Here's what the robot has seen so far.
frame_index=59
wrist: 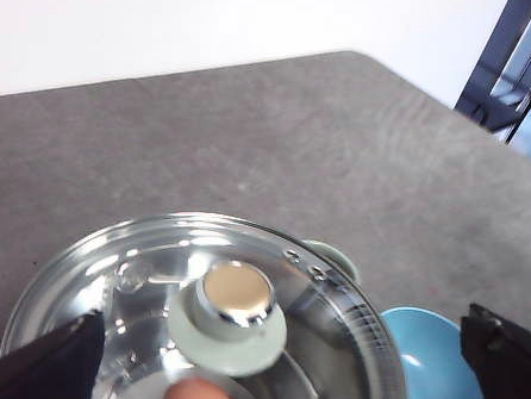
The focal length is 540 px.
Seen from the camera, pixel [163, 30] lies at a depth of 83.6 centimetres.
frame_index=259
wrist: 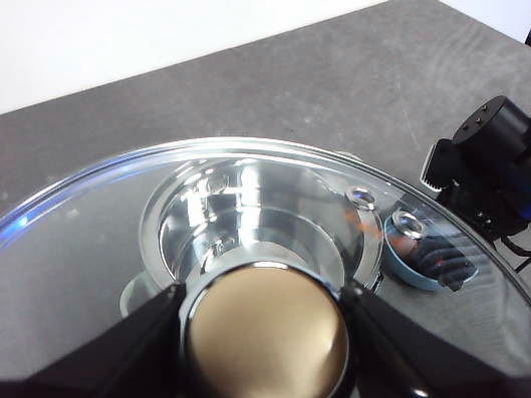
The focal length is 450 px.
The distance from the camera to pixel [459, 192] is 45.9 centimetres.
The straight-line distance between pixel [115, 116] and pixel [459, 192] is 57.0 centimetres.
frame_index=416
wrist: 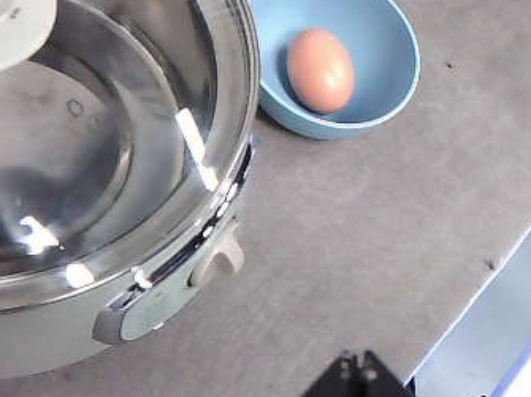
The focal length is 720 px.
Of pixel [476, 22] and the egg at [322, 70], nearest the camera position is the egg at [322, 70].
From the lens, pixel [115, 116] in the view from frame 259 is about 78.1 centimetres away.
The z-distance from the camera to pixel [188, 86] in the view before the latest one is 84.7 centimetres.
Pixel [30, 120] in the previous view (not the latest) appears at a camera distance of 77.0 centimetres.
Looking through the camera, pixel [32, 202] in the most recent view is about 40.3 centimetres away.
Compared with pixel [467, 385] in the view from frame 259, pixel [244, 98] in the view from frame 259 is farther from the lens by 75.1 centimetres.
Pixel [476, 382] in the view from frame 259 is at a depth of 6.7 centimetres.
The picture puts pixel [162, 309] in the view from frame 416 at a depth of 35.3 centimetres.
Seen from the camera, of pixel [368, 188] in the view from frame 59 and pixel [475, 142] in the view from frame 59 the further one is pixel [475, 142] in the view from frame 59.
